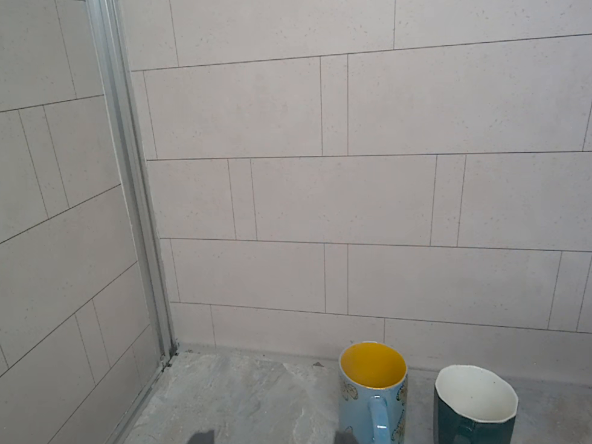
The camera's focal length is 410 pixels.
(1) Say the depth of the dark green mug at 475,423. Use cm. Number only.
Solution: 44.0
(2) Looking at this photo, what's the depth of point 321,48 (cm)? Number only.
Solution: 55.5
(3) how far point 391,420 from the dark green mug at 475,423
Use cm. Number only.
Solution: 9.4
(4) Is point 89,58 in excess of 100 centimeters from the lens? Answer yes or no.
Solution: no
(5) Depth reading at point 164,113 (cm)? Number only.
Solution: 62.5
(6) the depth at point 98,359 (cm)? Number only.
Solution: 60.1
(7) What's the distance between point 98,359 and point 164,113 (cm)? Number only.
Solution: 36.7
(8) Compute the depth of point 391,420 in camera coordinates. Use cm. Number only.
Solution: 49.2
